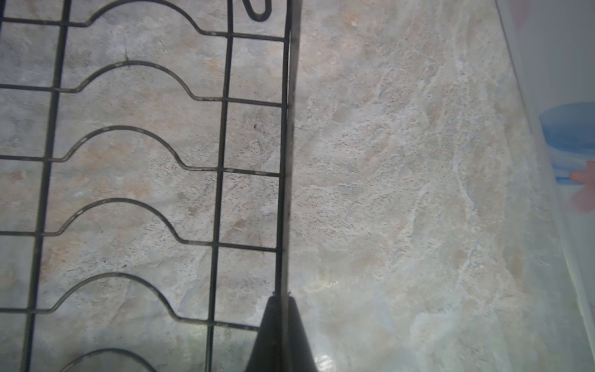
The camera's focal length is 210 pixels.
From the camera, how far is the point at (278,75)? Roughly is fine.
Close to 7 in.
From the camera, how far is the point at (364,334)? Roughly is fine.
Close to 6 in.
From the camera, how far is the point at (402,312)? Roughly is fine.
Close to 6 in.
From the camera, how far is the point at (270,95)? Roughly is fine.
Close to 6 in.
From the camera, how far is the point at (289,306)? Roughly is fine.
Close to 3 in.
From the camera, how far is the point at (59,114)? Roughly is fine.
Close to 5 in.
